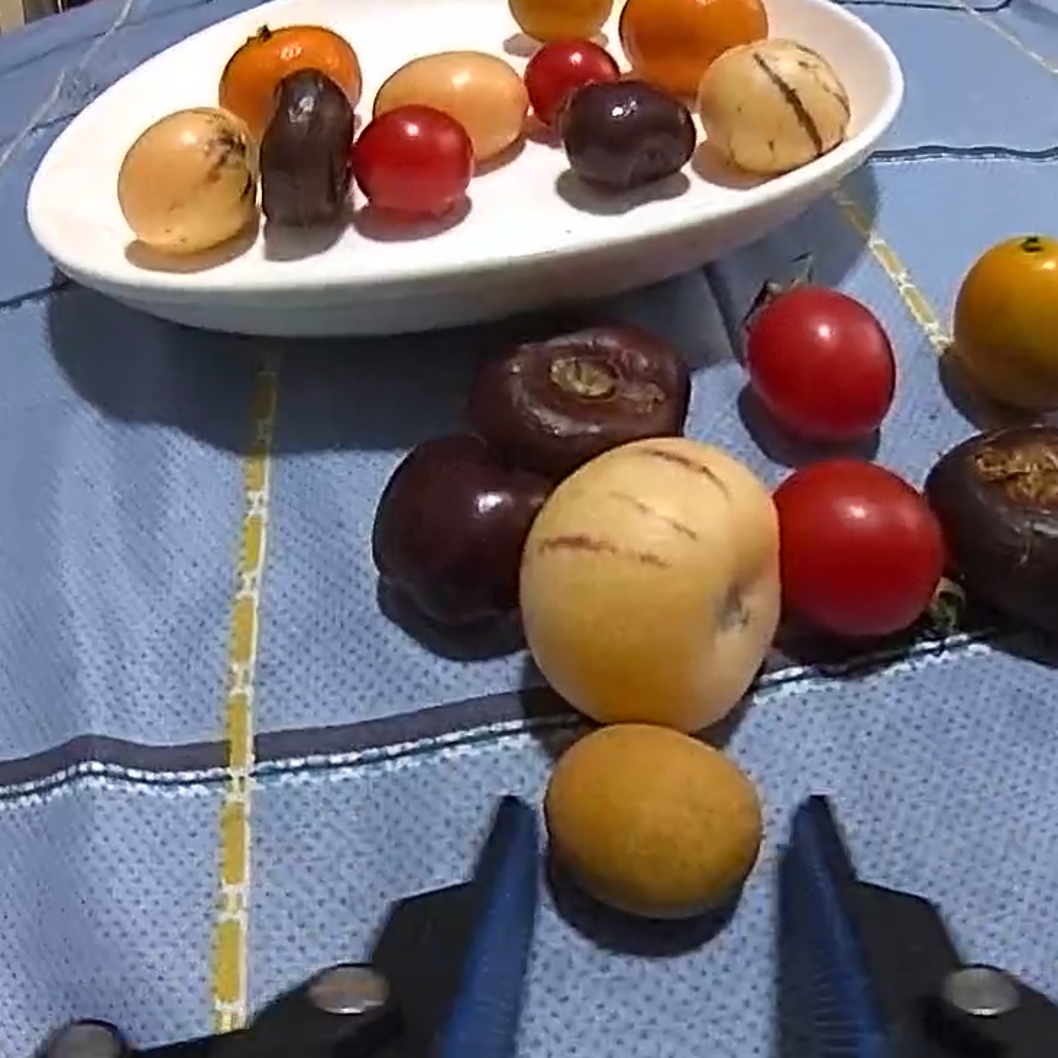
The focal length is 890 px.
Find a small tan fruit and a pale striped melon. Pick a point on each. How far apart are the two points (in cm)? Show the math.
Small tan fruit: pixel (653, 822), depth ≈ 10.8 cm
Pale striped melon: pixel (649, 586), depth ≈ 11.5 cm
Difference across the image ≈ 2.9 cm
Depth difference = 11.5 − 10.8 = 0.7 cm
Total distance = √(difference across the image² + depth difference²) = √(2.9² + 0.7²) = 3.0 cm
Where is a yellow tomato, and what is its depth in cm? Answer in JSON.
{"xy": [1034, 322], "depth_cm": 16.6}
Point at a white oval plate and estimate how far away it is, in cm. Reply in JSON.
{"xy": [442, 288], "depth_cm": 15.1}
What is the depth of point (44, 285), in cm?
21.6
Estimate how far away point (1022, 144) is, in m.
0.27
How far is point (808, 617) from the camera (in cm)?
14.1
